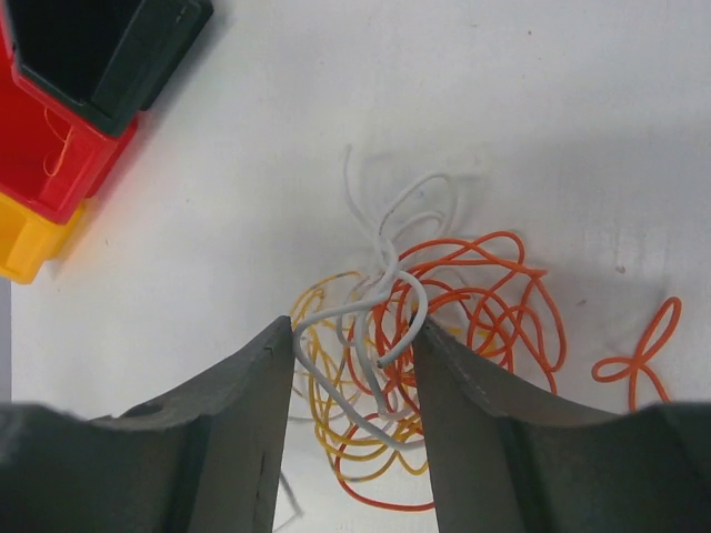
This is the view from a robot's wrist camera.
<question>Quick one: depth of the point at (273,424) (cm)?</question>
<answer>11.1</answer>
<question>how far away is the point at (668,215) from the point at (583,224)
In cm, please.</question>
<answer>2.4</answer>
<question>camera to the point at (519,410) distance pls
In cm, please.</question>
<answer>7.0</answer>
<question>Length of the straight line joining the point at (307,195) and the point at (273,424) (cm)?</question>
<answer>14.6</answer>
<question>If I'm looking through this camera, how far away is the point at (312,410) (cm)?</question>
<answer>23.4</answer>
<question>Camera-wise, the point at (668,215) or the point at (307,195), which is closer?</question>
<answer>point at (668,215)</answer>
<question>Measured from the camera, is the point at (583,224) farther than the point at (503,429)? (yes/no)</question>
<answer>Yes</answer>
